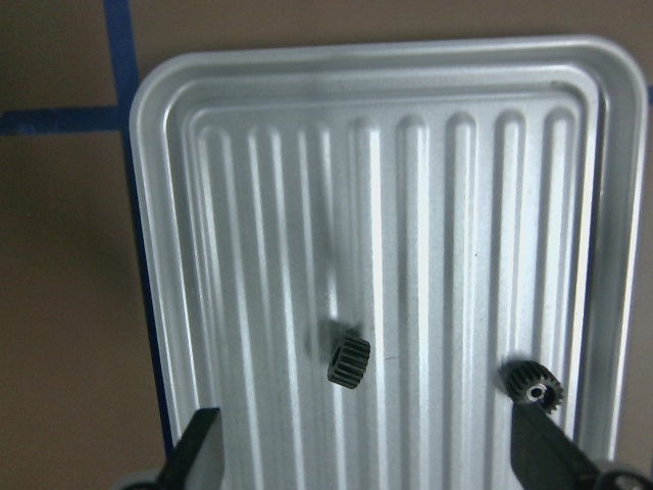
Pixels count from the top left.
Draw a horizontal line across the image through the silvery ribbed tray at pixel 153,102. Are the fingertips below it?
Yes.
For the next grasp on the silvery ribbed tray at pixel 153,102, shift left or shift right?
It's left for the silvery ribbed tray at pixel 153,102.
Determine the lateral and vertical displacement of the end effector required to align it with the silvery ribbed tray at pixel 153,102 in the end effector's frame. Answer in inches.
Aligning the claw with the silvery ribbed tray at pixel 153,102 in the tool frame takes 3.1 inches left and 4.4 inches up.
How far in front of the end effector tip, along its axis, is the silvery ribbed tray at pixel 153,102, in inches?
Approx. 1.2 inches.
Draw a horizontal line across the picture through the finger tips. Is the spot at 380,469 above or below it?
In the picture, the spot at 380,469 is below the finger tips.
